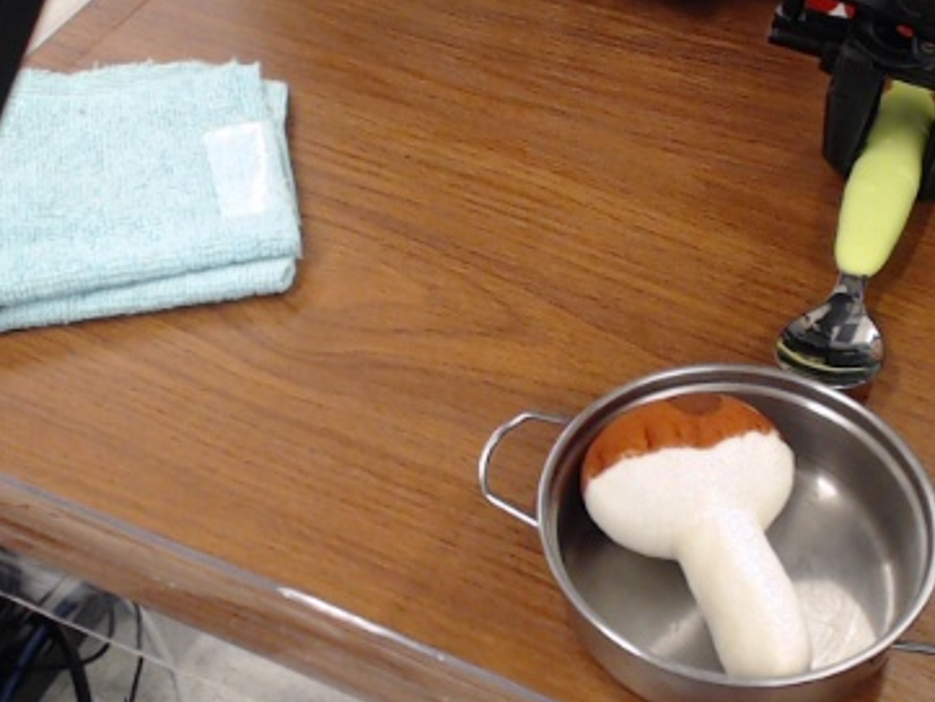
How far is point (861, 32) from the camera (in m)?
0.484
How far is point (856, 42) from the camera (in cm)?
48.2
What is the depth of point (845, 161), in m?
0.514
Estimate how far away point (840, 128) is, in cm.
50.3
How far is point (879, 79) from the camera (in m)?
0.484
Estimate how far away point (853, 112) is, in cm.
49.7
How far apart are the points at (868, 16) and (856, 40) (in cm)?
0.9
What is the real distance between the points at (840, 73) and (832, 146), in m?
0.030
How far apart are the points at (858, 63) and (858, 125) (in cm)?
2.5
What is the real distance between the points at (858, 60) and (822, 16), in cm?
2.2
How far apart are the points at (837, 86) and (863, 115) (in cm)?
1.3
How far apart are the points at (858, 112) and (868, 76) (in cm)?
1.5
